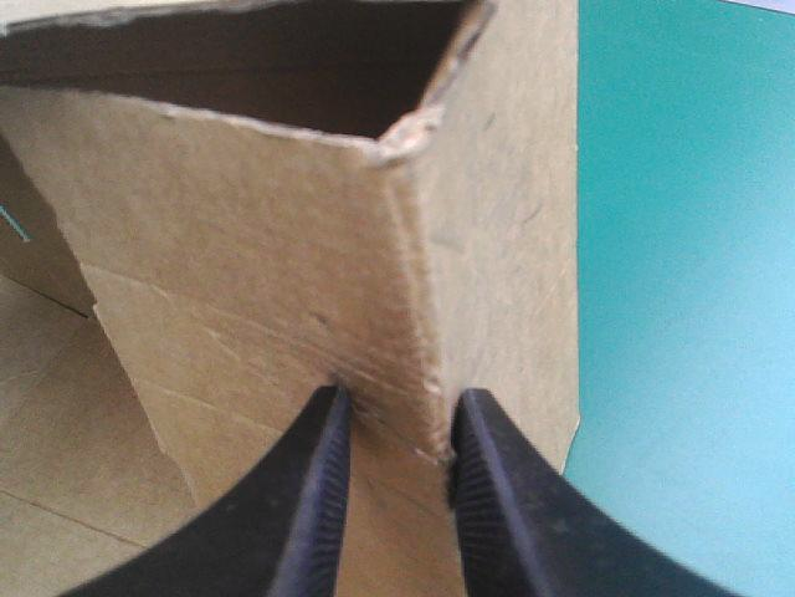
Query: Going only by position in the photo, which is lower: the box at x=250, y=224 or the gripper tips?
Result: the gripper tips
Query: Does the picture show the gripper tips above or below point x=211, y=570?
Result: above
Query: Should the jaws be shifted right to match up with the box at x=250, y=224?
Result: no
